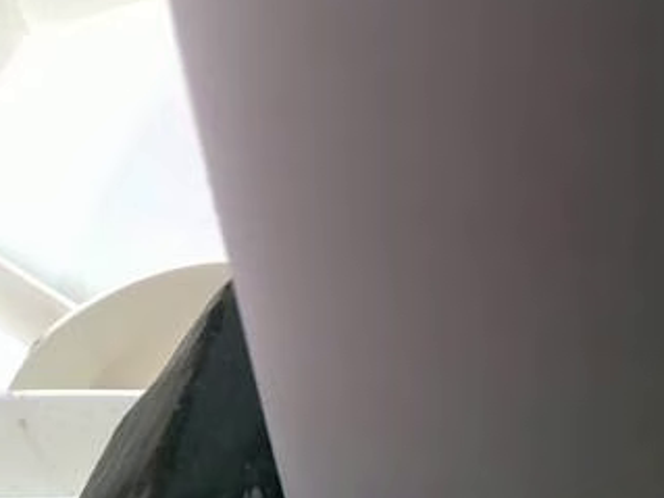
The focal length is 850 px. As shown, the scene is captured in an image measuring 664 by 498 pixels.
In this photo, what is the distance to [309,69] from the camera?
0.049 metres

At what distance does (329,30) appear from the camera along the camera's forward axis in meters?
0.046

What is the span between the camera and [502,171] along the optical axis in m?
0.046

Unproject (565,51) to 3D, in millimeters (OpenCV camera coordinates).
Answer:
(12, -10, 41)

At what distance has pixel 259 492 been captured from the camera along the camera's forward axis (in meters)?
0.064

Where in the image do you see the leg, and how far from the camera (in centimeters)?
(590, 86), 4.2 centimeters

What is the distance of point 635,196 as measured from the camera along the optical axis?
0.045 meters

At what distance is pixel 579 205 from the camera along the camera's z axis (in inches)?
1.80

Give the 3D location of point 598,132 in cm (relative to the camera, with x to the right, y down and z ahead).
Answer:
(1.4, -0.6, 4.3)

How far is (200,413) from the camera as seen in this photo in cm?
6.6

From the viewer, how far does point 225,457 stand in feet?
0.209
